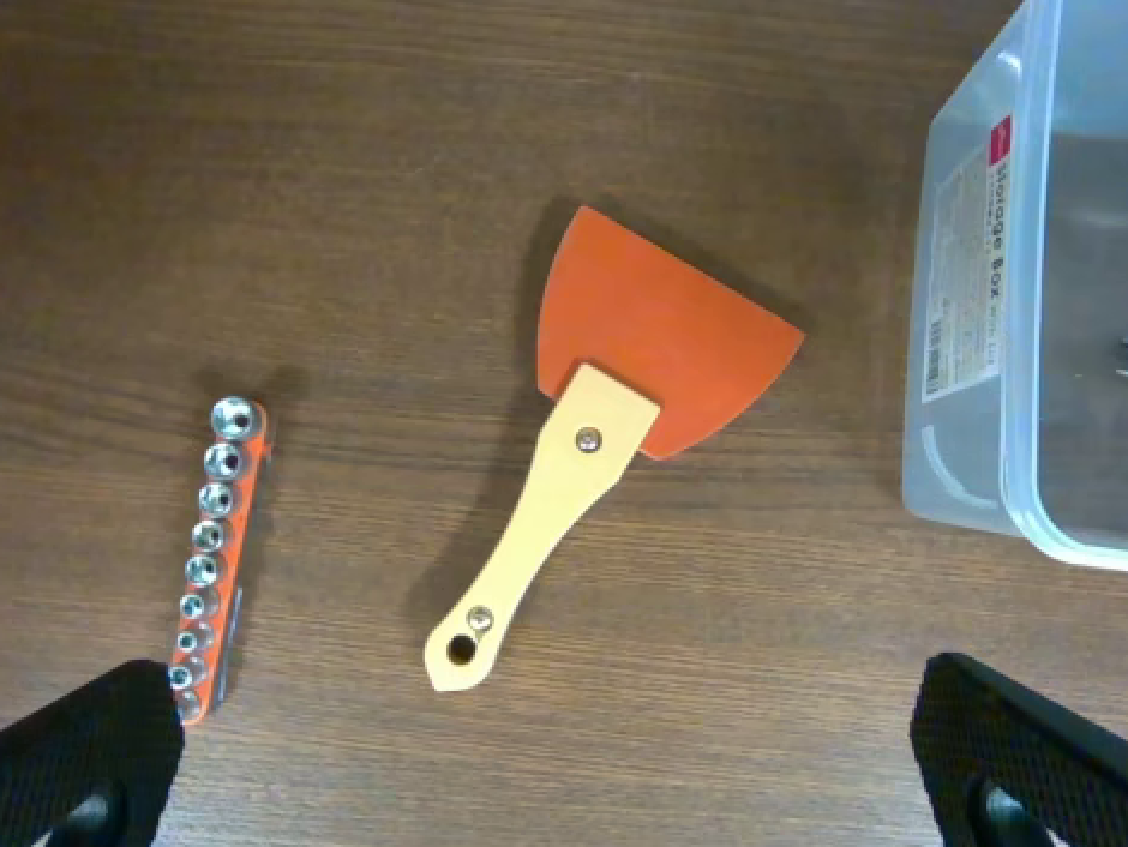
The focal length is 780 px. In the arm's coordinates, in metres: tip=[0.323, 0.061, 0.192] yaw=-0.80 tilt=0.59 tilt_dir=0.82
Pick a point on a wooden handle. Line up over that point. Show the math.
Wooden handle: pixel (594, 430)
Spot straight below the gripper: (565, 586)
Error right in the picture ≈ 0.010 m
Error up in the picture ≈ 0.057 m
Picture right, in the arm's axes = (cos(yaw), sin(yaw)) = (cos(-0.80), sin(-0.80)) = (0.697, -0.717)
Picture up, in the arm's axes = (-sin(yaw), cos(yaw)) = (0.717, 0.697)
Move = error right * picture right + error up * picture up = 0.010 * (0.697, -0.717) + 0.057 * (0.717, 0.697) = (0.048, 0.033) m
Goal = tip + move = (0.323, 0.061) + (0.048, 0.033) = (0.371, 0.094) m
Length of the move = sqrt(0.048^2 + 0.033^2) = 0.058 m
Lined up already (within 0.02 m)? 0.058 >= 0.02, so no
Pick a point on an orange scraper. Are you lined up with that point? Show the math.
Orange scraper: pixel (663, 351)
Spot straight below the gripper: (565, 586)
Error right in the picture ≈ 0.037 m
Error up in the picture ≈ 0.087 m
Picture right, in the arm's axes = (cos(yaw), sin(yaw)) = (cos(-0.80), sin(-0.80)) = (0.697, -0.717)
Picture up, in the arm's axes = (-sin(yaw), cos(yaw)) = (0.717, 0.697)
Move = error right * picture right + error up * picture up = 0.037 * (0.697, -0.717) + 0.087 * (0.717, 0.697) = (0.088, 0.034) m
Goal = tip + move = (0.323, 0.061) + (0.088, 0.034) = (0.411, 0.095) m
Length of the move = sqrt(0.088^2 + 0.034^2) = 0.094 m
Lined up (within 0.02 m)? 0.094 >= 0.02, so no
